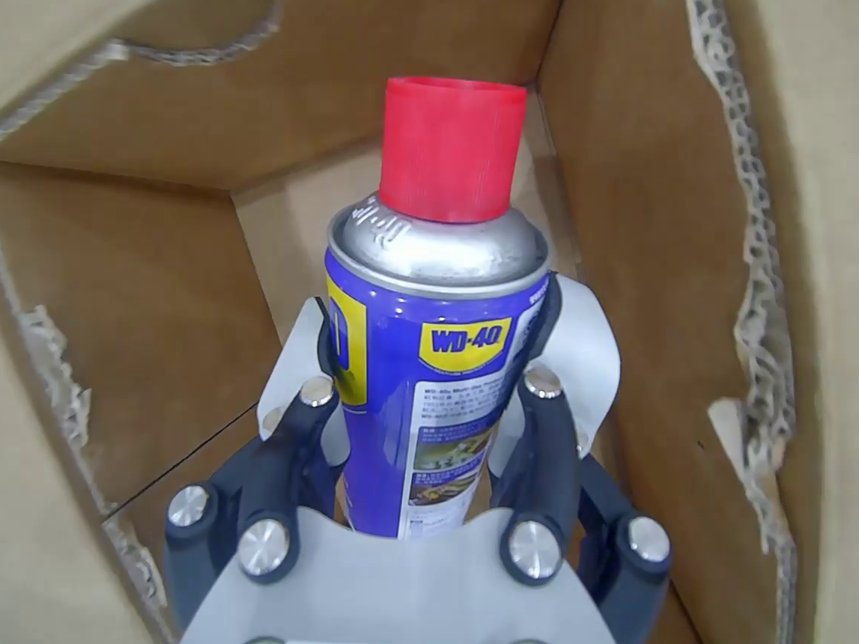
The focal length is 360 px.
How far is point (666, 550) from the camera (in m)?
0.063
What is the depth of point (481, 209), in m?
0.086
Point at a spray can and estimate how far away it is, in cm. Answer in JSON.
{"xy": [436, 272], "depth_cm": 8.3}
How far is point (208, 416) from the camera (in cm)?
19.0
